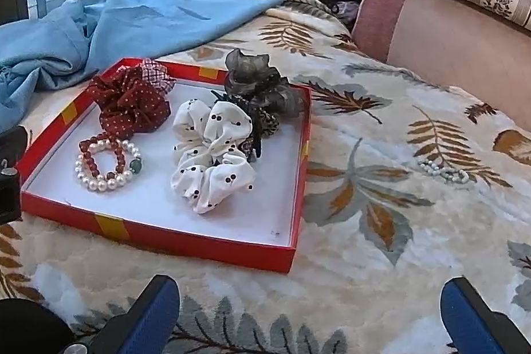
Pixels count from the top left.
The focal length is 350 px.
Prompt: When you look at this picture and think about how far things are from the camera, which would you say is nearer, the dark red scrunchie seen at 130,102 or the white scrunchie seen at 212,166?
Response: The white scrunchie is the nearer one.

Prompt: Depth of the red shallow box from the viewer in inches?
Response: Estimated at 11.2 in.

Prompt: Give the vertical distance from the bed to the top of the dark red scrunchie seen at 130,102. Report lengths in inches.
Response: Its top is 2.3 in up.

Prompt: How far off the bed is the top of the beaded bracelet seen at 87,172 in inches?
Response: Its top is 0.9 in up.

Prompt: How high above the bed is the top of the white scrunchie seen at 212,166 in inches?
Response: Its top is 3.0 in up.

